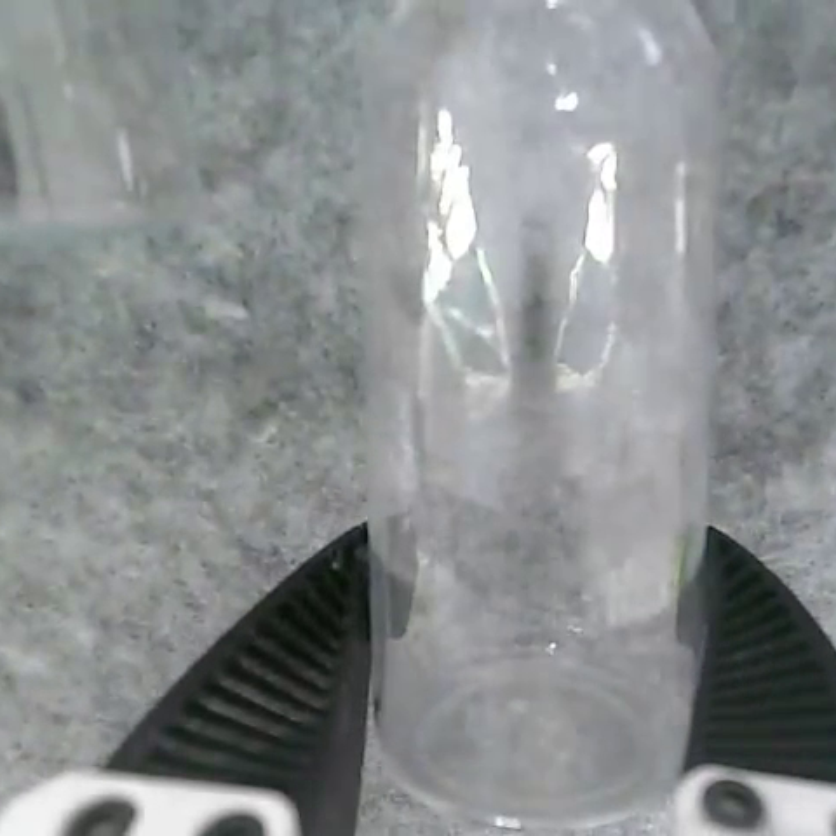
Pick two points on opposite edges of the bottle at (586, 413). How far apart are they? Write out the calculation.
Physical size ≈ 5.5 cm
Opposite edges: (368, 413), (707, 413)
Size in pixels = 707 - 368 = 339 px
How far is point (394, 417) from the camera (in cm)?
12.5
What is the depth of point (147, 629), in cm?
14.0
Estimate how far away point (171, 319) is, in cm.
12.2
